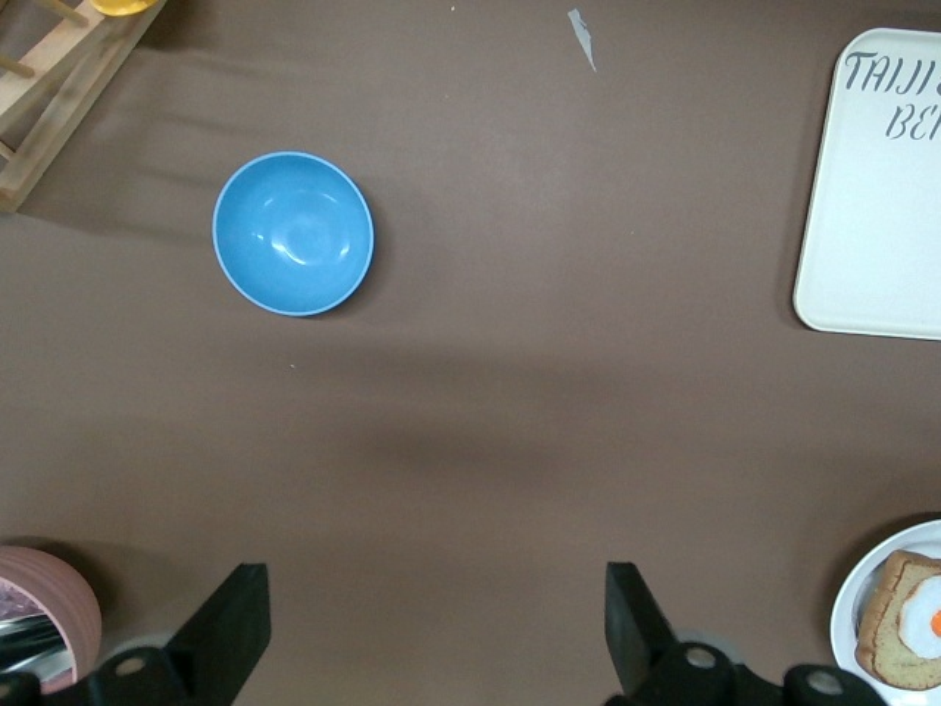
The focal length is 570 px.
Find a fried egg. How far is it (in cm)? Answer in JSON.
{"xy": [913, 621], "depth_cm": 56.7}
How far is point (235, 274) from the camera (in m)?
0.487
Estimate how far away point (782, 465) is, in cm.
57.2
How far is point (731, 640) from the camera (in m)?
0.611
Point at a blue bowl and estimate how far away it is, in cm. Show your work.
Pixel: (291, 221)
Opposite edges: (293, 152), (293, 315)
Apparent size = 315 − 152 = 163 px
Real size ≈ 13.6 cm
Depth = focal length × real size / apparent size = 570 × 13.6 / 163 = 47.6 cm
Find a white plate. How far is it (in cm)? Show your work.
Pixel: (871, 258)
Opposite edges: (867, 31), (867, 333)
Apparent size = 333 − 31 = 302 px
Real size ≈ 26.8 cm
Depth = focal length × real size / apparent size = 570 × 26.8 / 302 = 50.6 cm
